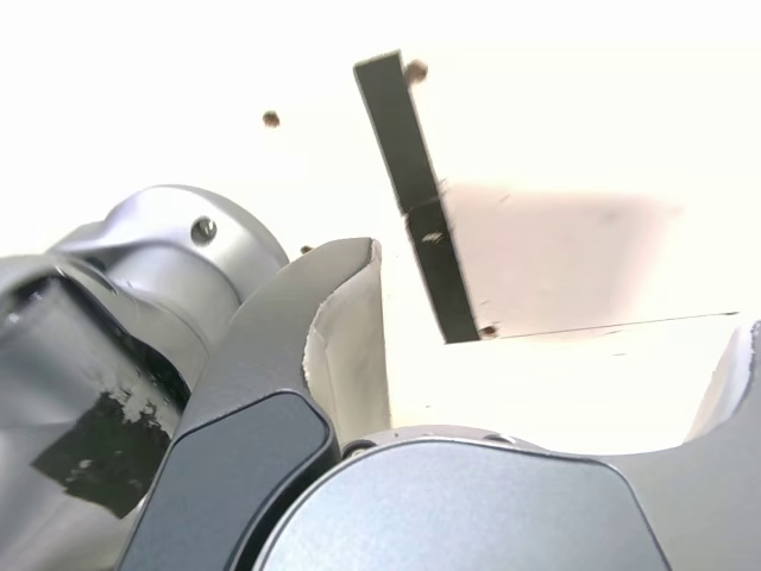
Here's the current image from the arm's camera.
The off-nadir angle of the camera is 38 deg.
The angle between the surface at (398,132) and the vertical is 90 deg.
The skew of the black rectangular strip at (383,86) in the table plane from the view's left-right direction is 71 deg.
